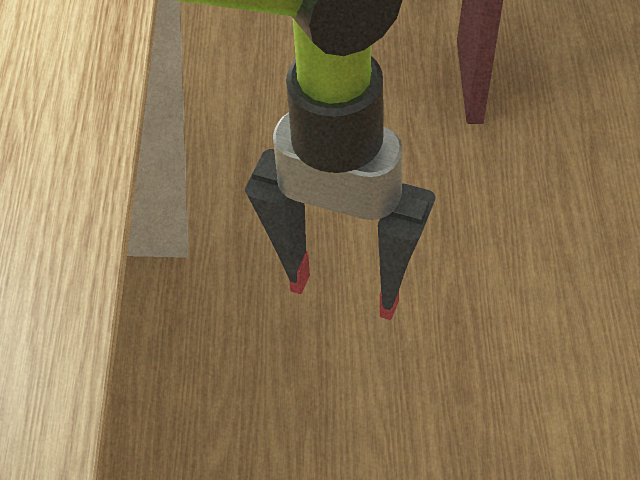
The real-world distance between pixel (293, 281) and pixel (257, 170) is approximately 0.11 metres.
Between pixel (257, 170) and pixel (238, 189), the one closer to the camera is pixel (257, 170).
Pixel (408, 135) lies at roughly 2.52 metres from the camera.
In the real scene, pixel (396, 90) and pixel (281, 249) are separated by 1.73 metres, point to point.
In camera coordinates, pixel (396, 90) has a depth of 2.61 metres.
